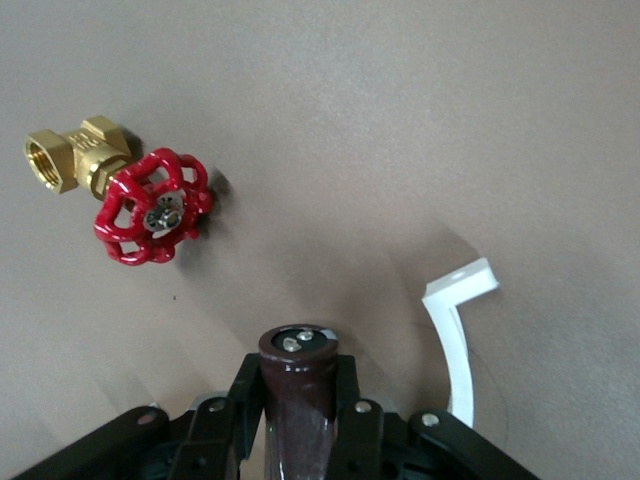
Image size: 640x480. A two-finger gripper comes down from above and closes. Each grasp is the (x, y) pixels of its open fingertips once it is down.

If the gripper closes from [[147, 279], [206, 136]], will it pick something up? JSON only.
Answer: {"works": true}

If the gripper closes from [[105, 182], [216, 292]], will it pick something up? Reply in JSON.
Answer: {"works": true}

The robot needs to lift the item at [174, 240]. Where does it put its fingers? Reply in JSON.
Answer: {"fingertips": [[119, 163], [225, 244]]}

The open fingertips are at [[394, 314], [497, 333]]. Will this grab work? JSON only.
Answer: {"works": true}

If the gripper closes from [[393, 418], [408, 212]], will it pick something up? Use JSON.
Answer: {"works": false, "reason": "slips"}

